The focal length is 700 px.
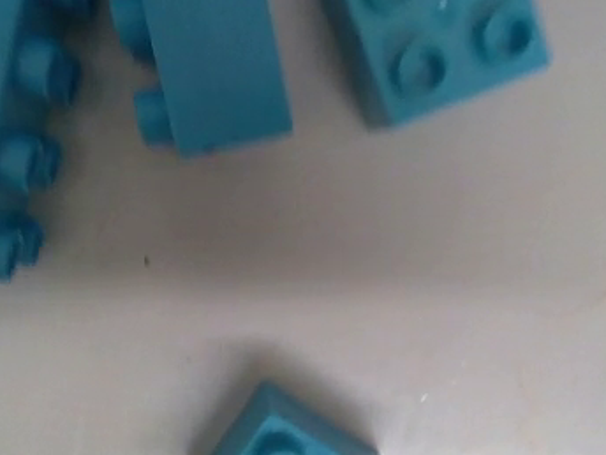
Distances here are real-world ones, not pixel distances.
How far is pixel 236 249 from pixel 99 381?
0.134 feet

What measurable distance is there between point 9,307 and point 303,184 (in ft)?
0.217

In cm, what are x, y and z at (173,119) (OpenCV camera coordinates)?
(-2.0, -1.7, 10.8)

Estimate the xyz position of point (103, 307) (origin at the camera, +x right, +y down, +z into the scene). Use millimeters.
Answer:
(-42, 17, 142)

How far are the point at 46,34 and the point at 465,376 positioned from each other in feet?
0.359

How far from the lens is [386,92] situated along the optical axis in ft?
0.409

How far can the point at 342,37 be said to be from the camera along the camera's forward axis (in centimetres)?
13.4

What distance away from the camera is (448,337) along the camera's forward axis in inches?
5.98

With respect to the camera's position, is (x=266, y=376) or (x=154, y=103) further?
(x=266, y=376)

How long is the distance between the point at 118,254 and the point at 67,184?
0.057 ft

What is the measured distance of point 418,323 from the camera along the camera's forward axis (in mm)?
151

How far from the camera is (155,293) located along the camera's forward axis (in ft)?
0.470

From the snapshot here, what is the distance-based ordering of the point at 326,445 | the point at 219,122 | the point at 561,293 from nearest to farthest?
the point at 219,122 < the point at 326,445 < the point at 561,293

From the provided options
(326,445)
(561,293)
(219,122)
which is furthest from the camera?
(561,293)

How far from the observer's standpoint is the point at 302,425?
5.25 inches

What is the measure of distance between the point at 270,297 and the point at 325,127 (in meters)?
0.037

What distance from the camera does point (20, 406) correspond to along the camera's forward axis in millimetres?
142

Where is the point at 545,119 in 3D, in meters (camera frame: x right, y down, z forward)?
(0.050, -0.022, 0.149)

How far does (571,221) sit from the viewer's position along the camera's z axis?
152mm

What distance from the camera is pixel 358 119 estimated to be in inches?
5.68

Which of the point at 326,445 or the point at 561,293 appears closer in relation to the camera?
the point at 326,445

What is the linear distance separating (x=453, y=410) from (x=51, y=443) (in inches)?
3.48

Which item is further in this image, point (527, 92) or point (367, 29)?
point (527, 92)
